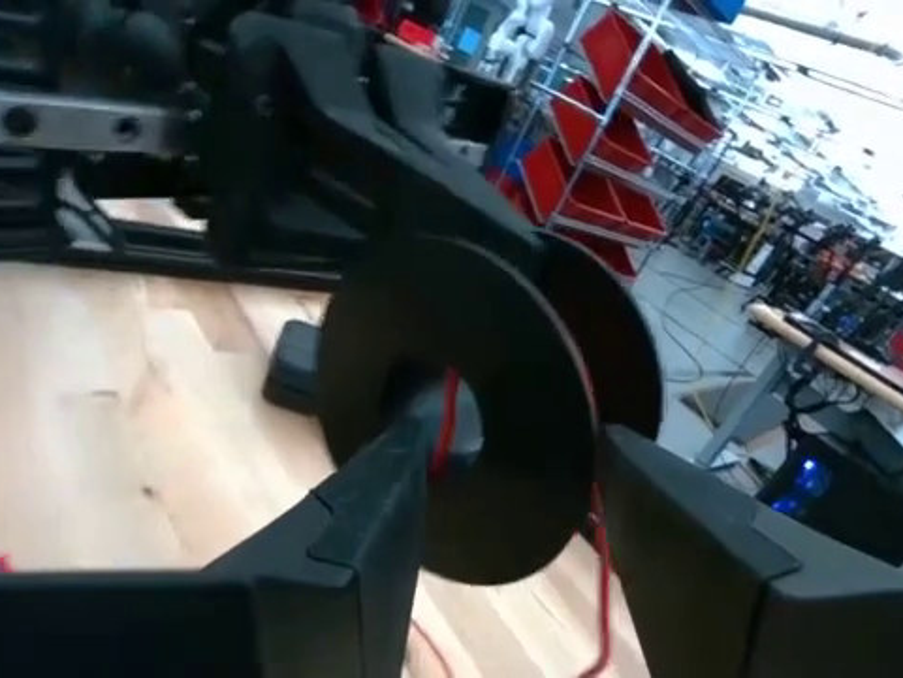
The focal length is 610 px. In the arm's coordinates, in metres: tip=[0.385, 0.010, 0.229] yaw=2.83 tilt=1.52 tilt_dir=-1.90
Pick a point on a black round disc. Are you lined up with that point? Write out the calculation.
Black round disc: at (484, 407)
Going straight down, the gripper lands at: (517, 445)
Offset right in the picture ≈ -0.009 m
Offset up in the picture ≈ 0.000 m
Picture right, in the arm's axes = (cos(yaw), sin(yaw)) = (cos(2.83), sin(2.83)) = (-0.952, 0.307)
Picture up, in the arm's axes = (-sin(yaw), cos(yaw)) = (-0.307, -0.952)
Move = offset right × picture right + offset up × picture up = -0.009 × (-0.952, 0.307) + 0.000 × (-0.307, -0.952) = (0.009, -0.003) m
Goal = tip + move = (0.385, 0.010) + (0.009, -0.003) = (0.394, 0.007) m
Distance to move = √(0.009² + (-0.003)²) = 0.009 m
Lined up (within 0.02 m)? 0.009 < 0.02, so yes
